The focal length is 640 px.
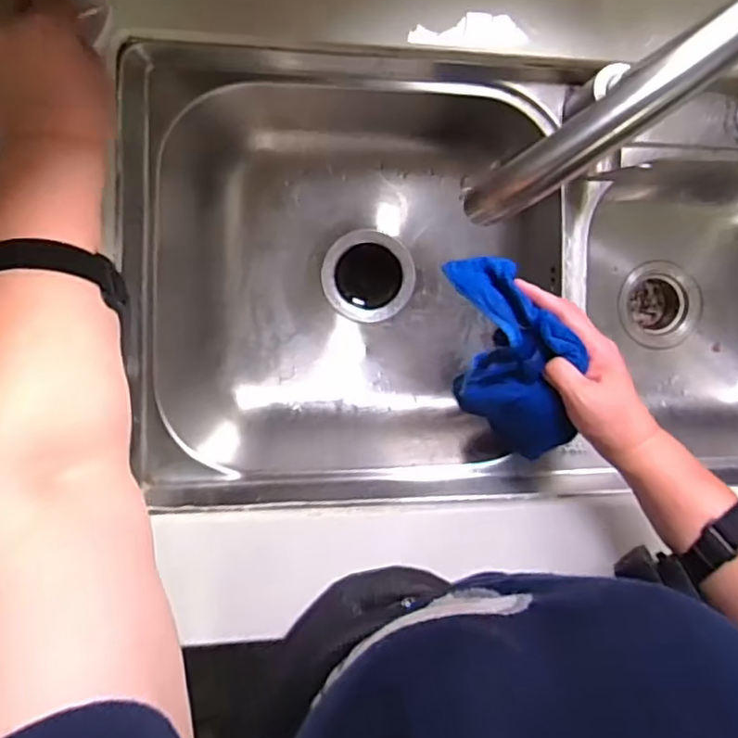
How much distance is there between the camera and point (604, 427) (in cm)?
45.8

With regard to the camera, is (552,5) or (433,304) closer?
(552,5)

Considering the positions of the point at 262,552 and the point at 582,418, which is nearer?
the point at 582,418

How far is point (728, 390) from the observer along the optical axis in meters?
0.705

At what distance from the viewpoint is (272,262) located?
0.759 m

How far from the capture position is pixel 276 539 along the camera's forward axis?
57.7cm

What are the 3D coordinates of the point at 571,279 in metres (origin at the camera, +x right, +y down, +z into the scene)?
(0.202, -0.089, 0.605)

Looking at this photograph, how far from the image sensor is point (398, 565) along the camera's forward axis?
563mm

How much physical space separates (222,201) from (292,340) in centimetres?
17.6

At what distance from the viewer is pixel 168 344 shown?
637mm

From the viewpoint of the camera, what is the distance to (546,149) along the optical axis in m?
0.274

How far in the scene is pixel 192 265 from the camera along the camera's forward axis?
68.3cm

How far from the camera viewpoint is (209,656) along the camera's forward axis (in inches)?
22.52

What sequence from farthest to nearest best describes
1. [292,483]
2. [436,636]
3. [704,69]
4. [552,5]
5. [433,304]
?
[433,304], [292,483], [552,5], [436,636], [704,69]

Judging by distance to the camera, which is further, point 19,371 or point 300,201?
point 300,201

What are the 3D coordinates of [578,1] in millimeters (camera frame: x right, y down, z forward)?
(181, -321, 499)

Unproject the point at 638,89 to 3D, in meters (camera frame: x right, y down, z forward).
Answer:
(0.115, -0.119, 0.245)

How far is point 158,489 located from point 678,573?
16.77 inches

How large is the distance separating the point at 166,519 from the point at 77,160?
306mm

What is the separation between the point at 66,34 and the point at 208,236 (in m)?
0.310

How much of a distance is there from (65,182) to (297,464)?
1.426 feet

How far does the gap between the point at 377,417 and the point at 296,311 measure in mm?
158

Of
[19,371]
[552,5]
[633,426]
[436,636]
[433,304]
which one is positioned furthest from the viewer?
[433,304]
